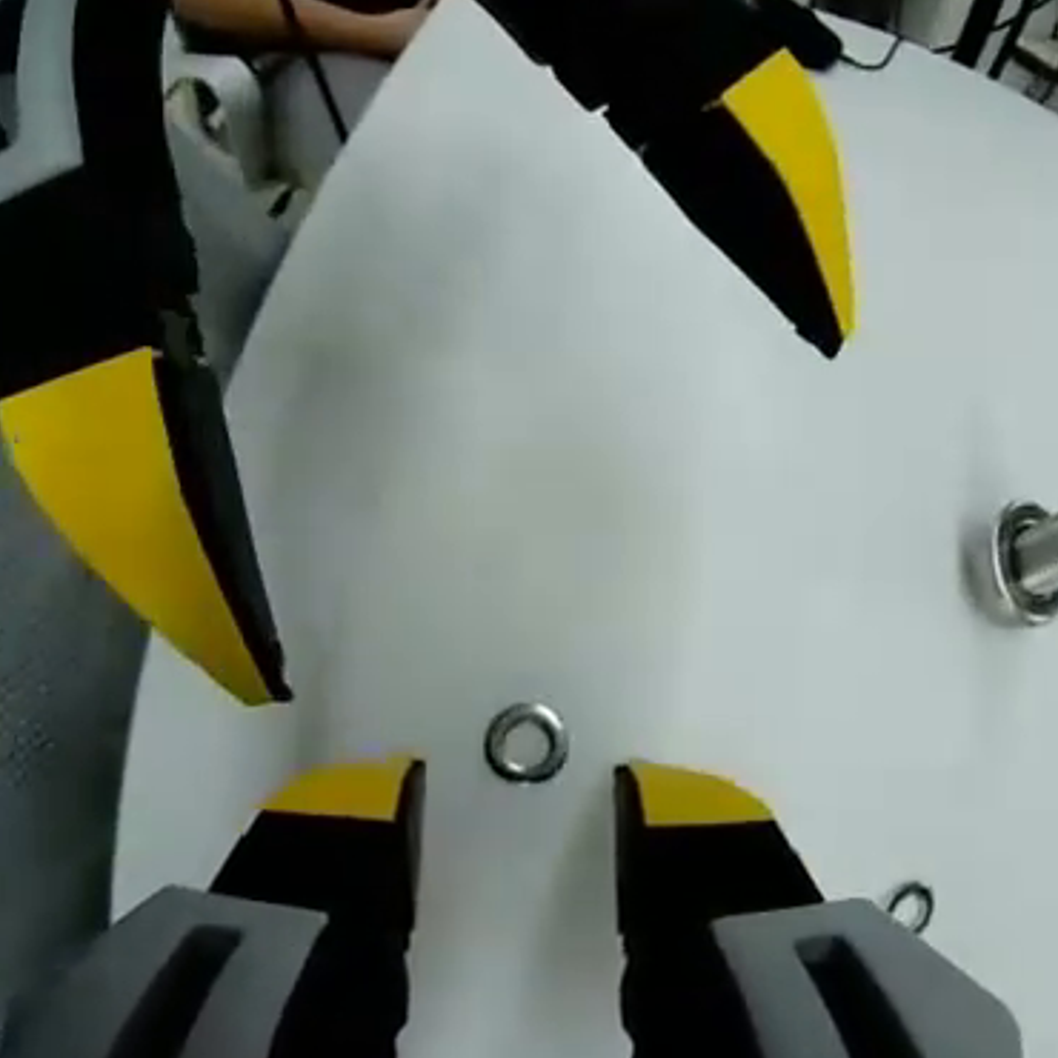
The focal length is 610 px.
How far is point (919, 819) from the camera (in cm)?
11.5
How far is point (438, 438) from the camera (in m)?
0.162
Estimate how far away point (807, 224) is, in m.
0.073
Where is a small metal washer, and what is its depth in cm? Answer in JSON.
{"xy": [524, 716], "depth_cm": 13.5}
